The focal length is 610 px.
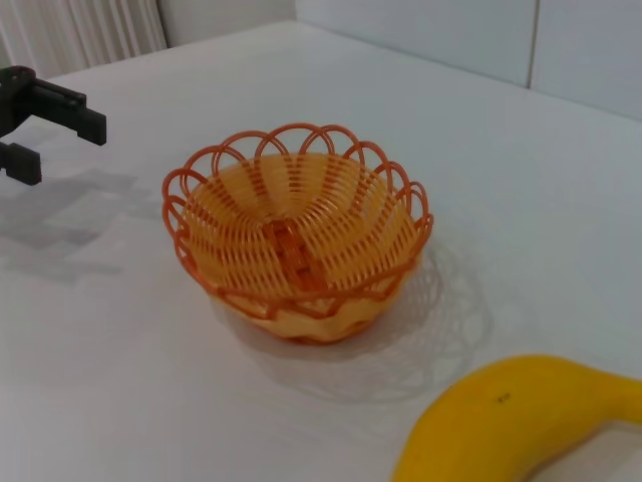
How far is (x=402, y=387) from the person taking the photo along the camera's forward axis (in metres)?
0.24

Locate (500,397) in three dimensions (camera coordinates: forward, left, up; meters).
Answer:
(0.201, -0.057, -0.051)

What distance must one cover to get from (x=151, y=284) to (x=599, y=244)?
230 mm

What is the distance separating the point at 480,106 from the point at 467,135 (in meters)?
0.06

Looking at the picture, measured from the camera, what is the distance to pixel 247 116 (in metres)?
0.52

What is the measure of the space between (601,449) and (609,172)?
8.36 inches

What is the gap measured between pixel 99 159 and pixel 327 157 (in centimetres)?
20.9

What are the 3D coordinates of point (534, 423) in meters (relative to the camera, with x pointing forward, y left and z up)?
(0.197, -0.067, -0.058)

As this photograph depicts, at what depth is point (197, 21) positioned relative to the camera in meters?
1.57

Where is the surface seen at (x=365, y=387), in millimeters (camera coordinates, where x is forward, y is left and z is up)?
(243, -15, -58)

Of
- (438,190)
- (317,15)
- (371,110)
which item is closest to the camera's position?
(438,190)

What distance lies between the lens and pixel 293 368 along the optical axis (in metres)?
0.26

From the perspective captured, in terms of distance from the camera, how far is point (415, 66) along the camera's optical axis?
22.90 inches

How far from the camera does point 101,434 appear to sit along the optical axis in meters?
0.24

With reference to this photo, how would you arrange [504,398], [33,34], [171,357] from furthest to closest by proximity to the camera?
1. [33,34]
2. [171,357]
3. [504,398]

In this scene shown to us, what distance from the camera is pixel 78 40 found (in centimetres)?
172.9

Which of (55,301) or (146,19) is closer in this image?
(55,301)

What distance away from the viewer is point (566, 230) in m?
0.32

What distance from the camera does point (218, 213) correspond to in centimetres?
33.9

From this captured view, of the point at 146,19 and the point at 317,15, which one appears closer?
the point at 317,15

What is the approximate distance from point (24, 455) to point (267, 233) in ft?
0.51

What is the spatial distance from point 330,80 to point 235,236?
290mm

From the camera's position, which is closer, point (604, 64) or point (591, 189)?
point (591, 189)
